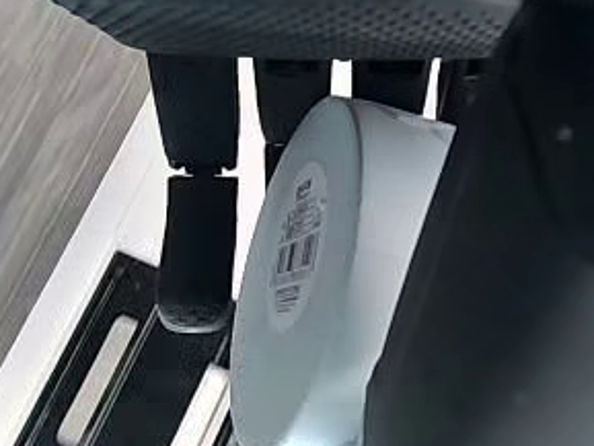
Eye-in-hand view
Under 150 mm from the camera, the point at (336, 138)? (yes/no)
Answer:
Yes
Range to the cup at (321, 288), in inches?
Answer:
Somewhere near 3.9 in.
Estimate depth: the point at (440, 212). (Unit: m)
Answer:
About 0.059 m.
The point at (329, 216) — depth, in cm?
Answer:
Approximately 10.3 cm.
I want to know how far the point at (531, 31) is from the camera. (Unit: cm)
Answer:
Approximately 5.0 cm.
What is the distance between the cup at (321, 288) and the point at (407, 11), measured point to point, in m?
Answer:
Looks like 0.044 m.
